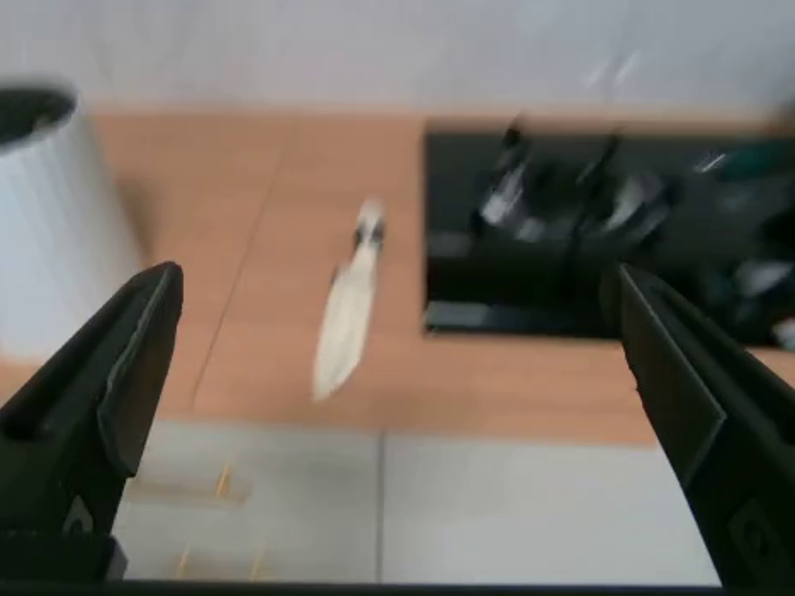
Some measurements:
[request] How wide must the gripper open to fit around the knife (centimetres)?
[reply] Best guess: 4.0 centimetres.
